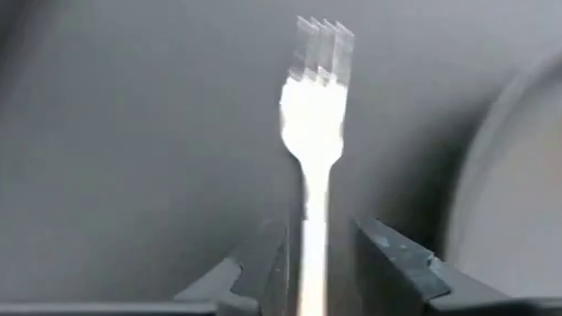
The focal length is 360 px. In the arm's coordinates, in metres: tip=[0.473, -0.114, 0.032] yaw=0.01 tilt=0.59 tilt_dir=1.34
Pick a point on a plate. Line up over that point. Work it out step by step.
Plate: at (554, 183)
Spot straight below the gripper: (299, 227)
Error right in the picture ≈ 0.134 m
Error up in the picture ≈ 0.023 m
Picture right, in the arm's axes = (cos(yaw), sin(yaw)) = (cos(0.01), sin(0.01)) = (1.000, 0.010)
Picture up, in the arm's axes = (-sin(yaw), cos(yaw)) = (-0.010, 1.000)
Move = error right · picture right + error up · picture up = 0.134 · (1.000, 0.010) + 0.023 · (-0.010, 1.000) = (0.134, 0.024) m
New position = tip + move = (0.473, -0.114) + (0.134, 0.024) = (0.607, -0.090) m
Distance to move = √(0.134² + 0.024²) = 0.136 m
Lined up before moving (within 0.02 m)? 0.136 ≥ 0.02, so no
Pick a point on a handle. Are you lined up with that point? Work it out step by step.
Handle: at (311, 282)
Spot straight below the gripper: (299, 227)
Error right in the picture ≈ 0.005 m
Error up in the picture ≈ -0.022 m
Picture right, in the arm's axes = (cos(yaw), sin(yaw)) = (cos(0.01), sin(0.01)) = (1.000, 0.010)
Picture up, in the arm's axes = (-sin(yaw), cos(yaw)) = (-0.010, 1.000)
Move = error right · picture right + error up · picture up = 0.005 · (1.000, 0.010) + (-0.022) · (-0.010, 1.000) = (0.005, -0.022) m
New position = tip + move = (0.473, -0.114) + (0.005, -0.022) = (0.478, -0.136) m
Distance to move = √(0.005² + (-0.022)²) = 0.023 m
Lined up (within 0.02 m)? 0.023 ≥ 0.02, so no
